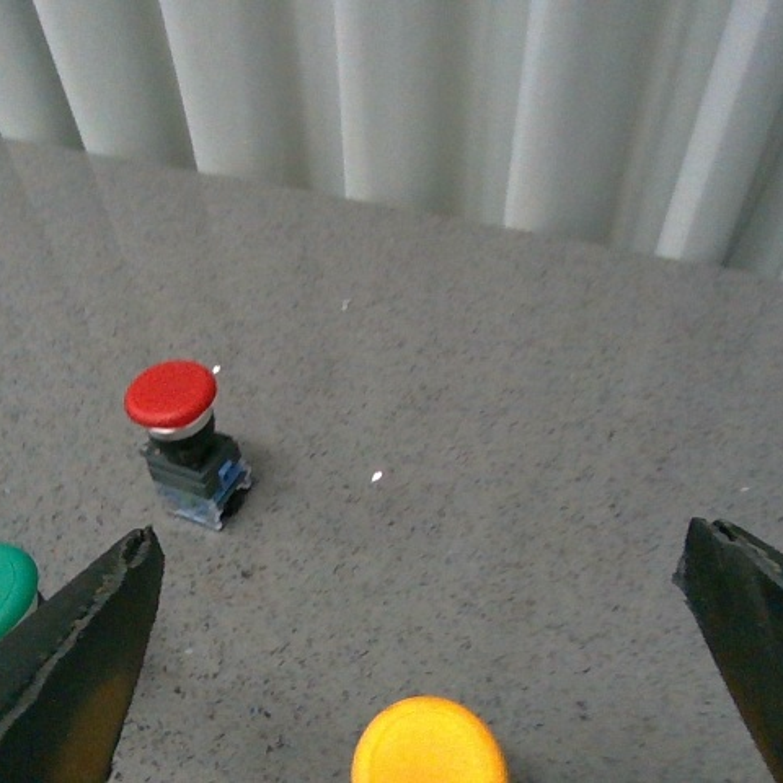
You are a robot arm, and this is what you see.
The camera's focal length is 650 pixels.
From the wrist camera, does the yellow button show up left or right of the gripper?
right
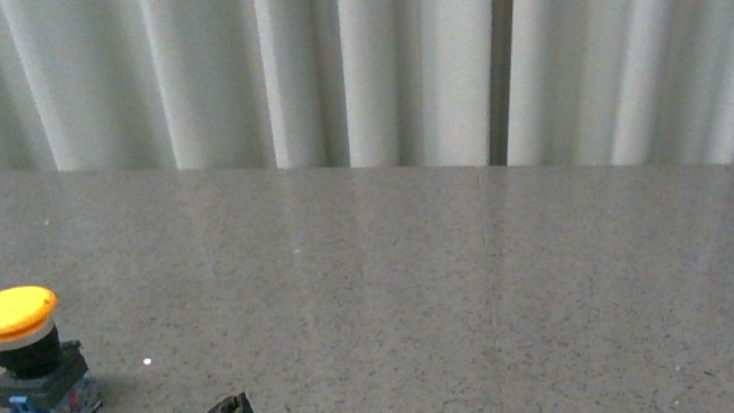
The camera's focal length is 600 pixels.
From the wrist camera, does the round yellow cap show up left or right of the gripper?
left
